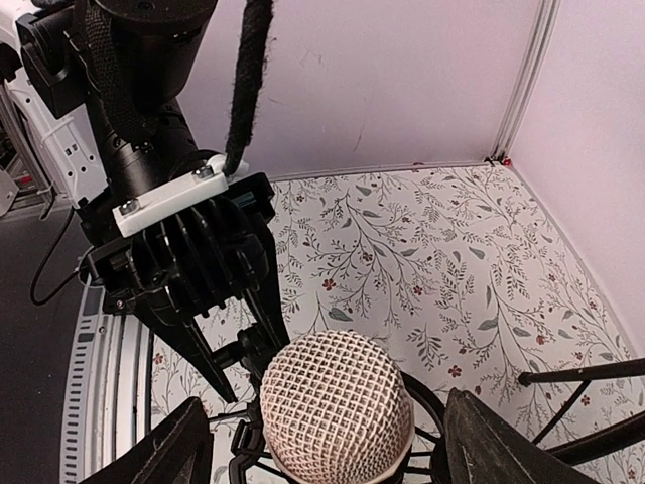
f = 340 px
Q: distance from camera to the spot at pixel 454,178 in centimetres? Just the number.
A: 64.2
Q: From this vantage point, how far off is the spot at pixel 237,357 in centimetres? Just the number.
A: 17.5
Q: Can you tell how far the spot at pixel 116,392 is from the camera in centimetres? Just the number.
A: 35.0
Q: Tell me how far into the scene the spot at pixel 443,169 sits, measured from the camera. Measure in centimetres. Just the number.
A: 65.9
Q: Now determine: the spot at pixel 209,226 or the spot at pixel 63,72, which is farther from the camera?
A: spot at pixel 63,72
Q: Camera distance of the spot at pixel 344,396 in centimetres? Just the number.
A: 8.2
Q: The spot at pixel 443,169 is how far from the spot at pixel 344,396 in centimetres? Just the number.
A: 65.0
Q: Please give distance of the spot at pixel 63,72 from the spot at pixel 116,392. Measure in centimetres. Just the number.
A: 37.5
